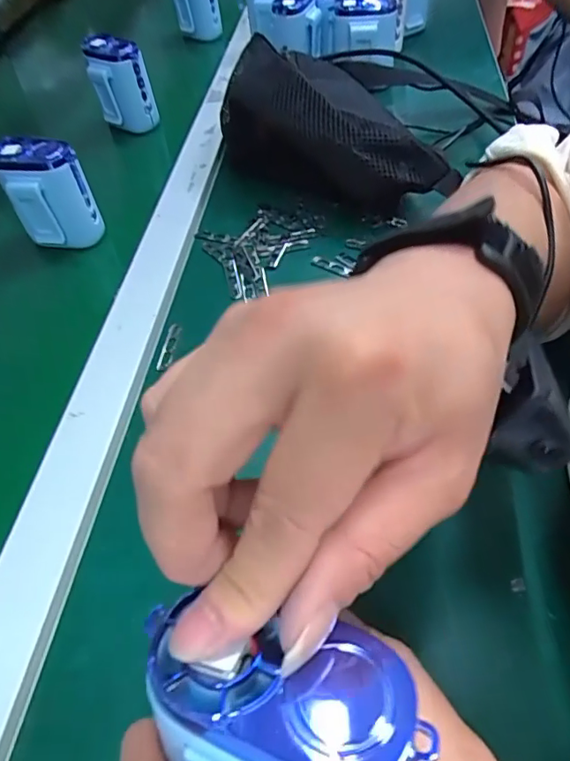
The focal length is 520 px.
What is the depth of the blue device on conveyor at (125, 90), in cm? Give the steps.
Edges: (107, 34), (136, 134)
Physical size ~ 11.5 cm
Apparent size = sqrt((136 - 107)**2 + (134 - 34)**2) = 104 px
Depth = focal length * physical size / apparent size = 520 * 11.5 / 104 = 57.5 cm
